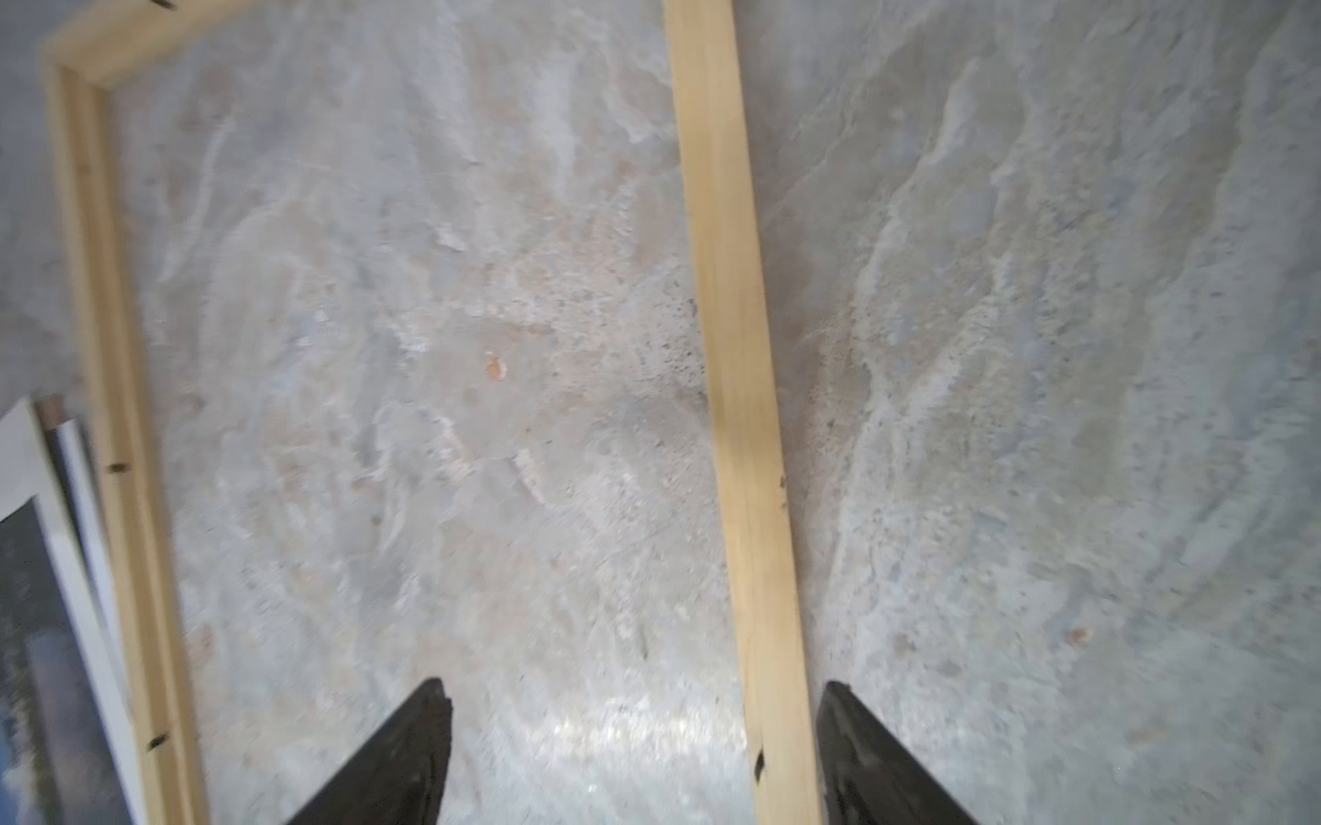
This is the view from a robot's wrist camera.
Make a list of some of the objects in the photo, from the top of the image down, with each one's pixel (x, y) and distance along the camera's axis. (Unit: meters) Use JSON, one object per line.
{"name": "wooden strip", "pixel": [706, 89], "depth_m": 0.147}
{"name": "wooden strip", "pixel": [102, 292], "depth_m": 0.247}

